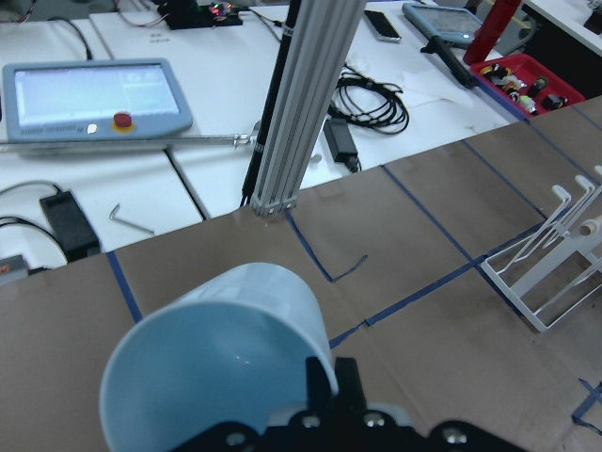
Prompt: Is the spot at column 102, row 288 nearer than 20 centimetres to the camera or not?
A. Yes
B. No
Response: B.

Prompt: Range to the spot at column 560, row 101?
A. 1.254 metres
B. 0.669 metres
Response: A.

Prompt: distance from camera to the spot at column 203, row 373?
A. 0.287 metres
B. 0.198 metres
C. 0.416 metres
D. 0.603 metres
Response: B.

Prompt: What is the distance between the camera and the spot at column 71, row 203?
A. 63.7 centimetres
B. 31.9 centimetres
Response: A.

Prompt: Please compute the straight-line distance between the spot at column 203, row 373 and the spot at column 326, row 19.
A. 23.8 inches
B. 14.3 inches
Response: B.

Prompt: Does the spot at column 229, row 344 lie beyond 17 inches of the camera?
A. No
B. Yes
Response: A.

